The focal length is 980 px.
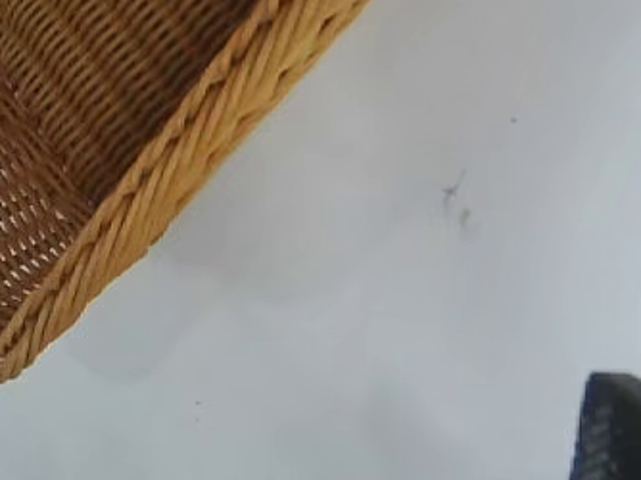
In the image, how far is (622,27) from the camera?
0.282 meters

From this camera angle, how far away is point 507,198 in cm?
30.4

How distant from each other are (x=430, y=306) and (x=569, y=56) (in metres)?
0.088

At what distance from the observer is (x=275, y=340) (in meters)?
0.353

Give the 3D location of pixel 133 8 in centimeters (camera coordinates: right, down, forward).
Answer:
(-7.2, -8.9, 36.8)

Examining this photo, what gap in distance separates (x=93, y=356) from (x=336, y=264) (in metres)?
0.126

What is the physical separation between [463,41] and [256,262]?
10.8cm

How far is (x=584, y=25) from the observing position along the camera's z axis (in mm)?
287

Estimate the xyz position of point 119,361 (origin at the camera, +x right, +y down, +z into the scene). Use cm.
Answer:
(-8.1, 4.9, 39.5)

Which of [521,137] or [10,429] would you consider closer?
[521,137]

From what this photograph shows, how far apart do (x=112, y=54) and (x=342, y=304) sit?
13.5 centimetres

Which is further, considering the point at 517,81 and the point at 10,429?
the point at 10,429

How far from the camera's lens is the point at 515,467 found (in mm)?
313

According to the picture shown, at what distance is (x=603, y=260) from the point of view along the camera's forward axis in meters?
0.292

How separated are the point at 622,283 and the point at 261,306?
0.124 meters

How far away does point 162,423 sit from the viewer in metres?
0.387

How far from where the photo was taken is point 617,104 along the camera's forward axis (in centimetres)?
28.5

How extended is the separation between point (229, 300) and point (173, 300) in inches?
1.04

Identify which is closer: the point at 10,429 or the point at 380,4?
the point at 380,4

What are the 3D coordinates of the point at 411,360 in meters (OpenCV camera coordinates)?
(0.029, 0.039, 0.326)

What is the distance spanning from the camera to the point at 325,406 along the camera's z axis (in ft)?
1.132
